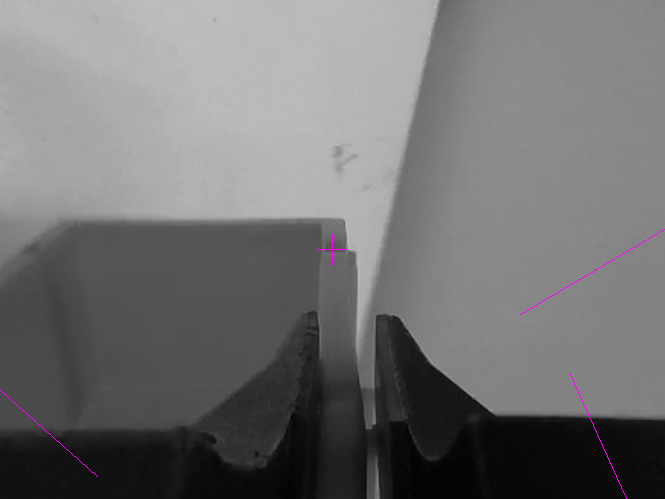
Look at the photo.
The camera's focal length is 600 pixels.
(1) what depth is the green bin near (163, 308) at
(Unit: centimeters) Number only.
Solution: 24.2
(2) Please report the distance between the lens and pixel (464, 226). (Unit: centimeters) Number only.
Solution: 58.1
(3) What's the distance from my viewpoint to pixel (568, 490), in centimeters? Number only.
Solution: 3.2
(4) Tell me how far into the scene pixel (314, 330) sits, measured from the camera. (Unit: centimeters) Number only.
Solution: 12.8
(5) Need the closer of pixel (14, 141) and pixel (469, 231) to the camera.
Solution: pixel (14, 141)
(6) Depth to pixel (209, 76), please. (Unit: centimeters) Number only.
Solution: 37.1
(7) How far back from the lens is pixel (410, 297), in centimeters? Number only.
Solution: 59.7
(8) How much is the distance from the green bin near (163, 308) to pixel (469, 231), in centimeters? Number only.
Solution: 39.3
